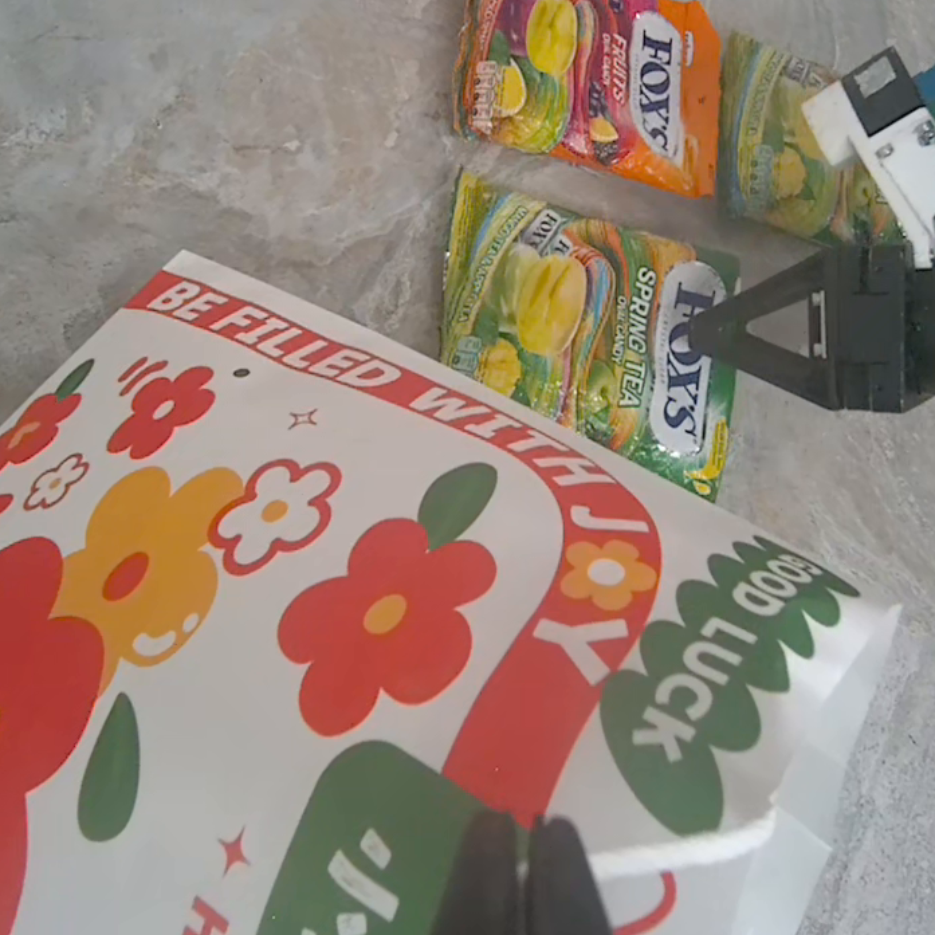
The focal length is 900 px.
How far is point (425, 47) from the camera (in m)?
0.525
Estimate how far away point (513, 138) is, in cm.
50.3
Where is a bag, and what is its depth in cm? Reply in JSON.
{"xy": [570, 297], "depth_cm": 47.9}
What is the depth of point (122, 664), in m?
0.203
